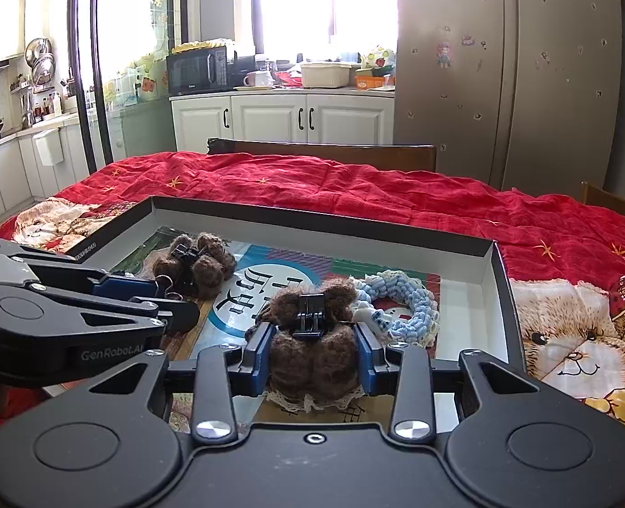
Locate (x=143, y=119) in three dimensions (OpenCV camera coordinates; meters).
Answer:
(-1.087, -0.861, 1.859)

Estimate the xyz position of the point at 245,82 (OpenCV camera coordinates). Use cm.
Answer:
(-39.2, -100.4, 177.9)

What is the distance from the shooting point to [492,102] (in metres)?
1.006

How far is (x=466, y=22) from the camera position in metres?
0.888

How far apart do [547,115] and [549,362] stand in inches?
46.96

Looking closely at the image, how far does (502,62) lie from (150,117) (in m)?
1.997

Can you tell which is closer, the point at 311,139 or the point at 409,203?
the point at 409,203

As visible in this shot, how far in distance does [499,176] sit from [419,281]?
1149 mm

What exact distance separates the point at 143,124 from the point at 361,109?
4.509 ft

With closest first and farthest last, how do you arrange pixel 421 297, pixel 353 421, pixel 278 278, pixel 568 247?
1. pixel 353 421
2. pixel 421 297
3. pixel 278 278
4. pixel 568 247

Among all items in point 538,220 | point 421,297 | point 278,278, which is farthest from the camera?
point 538,220

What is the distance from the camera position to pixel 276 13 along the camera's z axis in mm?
1807

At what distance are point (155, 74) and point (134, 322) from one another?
2.264 meters

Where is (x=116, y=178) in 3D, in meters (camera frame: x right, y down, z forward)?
(-0.335, -0.127, 0.501)

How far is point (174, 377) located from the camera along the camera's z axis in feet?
0.266

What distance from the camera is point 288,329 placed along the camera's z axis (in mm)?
144

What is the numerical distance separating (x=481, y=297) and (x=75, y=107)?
12.151 ft

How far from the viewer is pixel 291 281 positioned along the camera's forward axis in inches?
9.78

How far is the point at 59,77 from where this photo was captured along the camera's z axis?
2.517m

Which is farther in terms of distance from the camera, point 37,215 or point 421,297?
point 37,215

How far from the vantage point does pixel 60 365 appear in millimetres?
85

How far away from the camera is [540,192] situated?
42.61 inches
